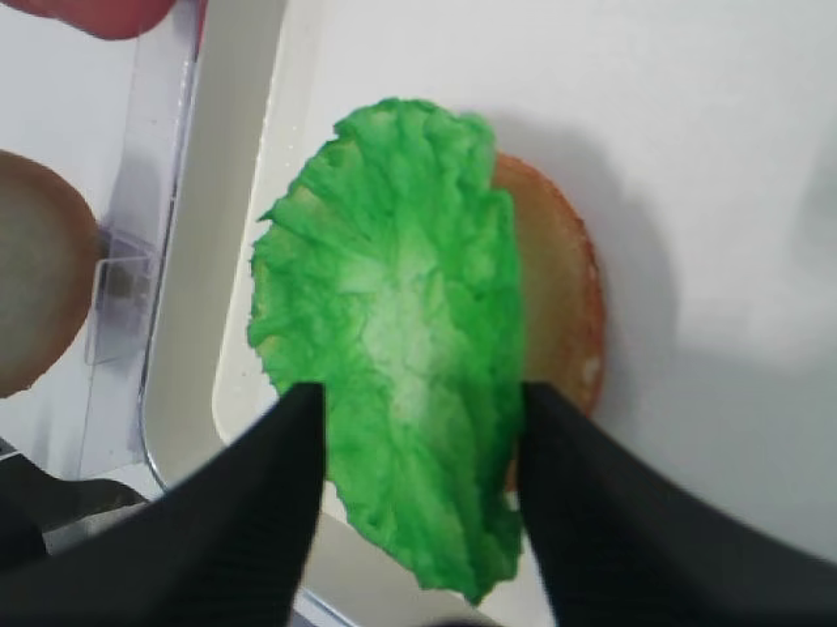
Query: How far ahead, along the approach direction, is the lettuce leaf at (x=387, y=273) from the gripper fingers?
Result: 0.011 metres
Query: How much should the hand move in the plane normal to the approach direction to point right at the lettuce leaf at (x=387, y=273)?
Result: 0.006 metres to the left; 0.027 metres up
